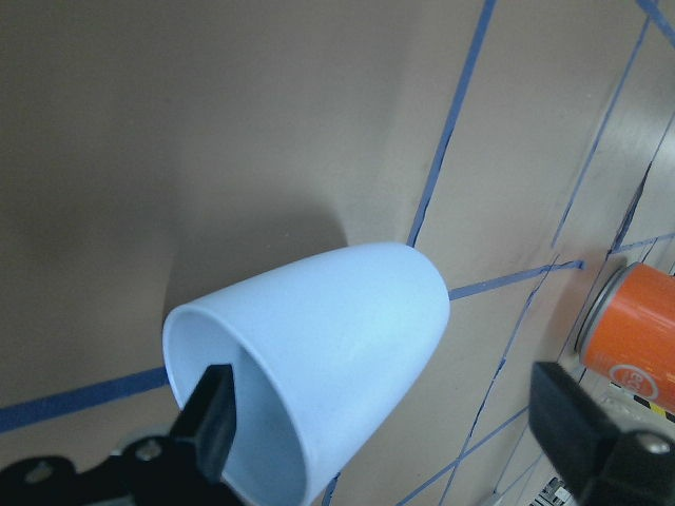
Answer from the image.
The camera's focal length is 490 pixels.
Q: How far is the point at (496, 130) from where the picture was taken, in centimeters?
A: Approximately 30.5 centimeters.
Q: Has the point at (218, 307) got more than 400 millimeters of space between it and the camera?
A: No.
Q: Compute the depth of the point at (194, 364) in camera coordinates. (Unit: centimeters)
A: It's 18.9 centimeters away.
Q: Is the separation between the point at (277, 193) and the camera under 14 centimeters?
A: No.
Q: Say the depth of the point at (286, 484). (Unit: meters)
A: It's about 0.169 meters away.
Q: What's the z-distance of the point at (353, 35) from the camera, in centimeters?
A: Roughly 19.5 centimeters from the viewpoint.
